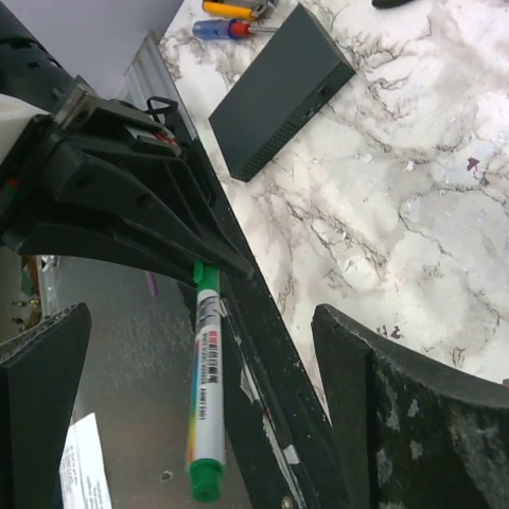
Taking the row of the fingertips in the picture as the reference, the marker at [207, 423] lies below it.
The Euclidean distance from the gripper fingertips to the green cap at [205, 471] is 5.2 centimeters.
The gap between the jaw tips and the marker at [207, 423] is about 3.8 centimeters.
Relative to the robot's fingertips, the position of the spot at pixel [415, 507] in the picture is lower.
